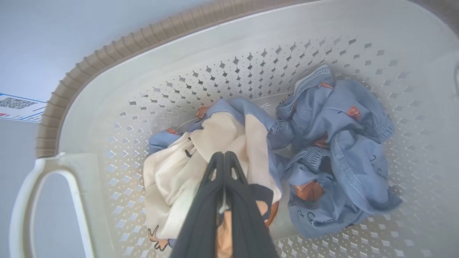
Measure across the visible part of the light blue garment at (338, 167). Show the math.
Real size ≈ 14.6 cm
Endpoints: (329, 69), (345, 227)
Size in pixels = √((345 − 329)² + (227 − 69)²) = 159 px
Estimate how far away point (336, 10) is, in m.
0.120
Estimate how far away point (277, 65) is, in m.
0.176
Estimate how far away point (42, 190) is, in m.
0.115
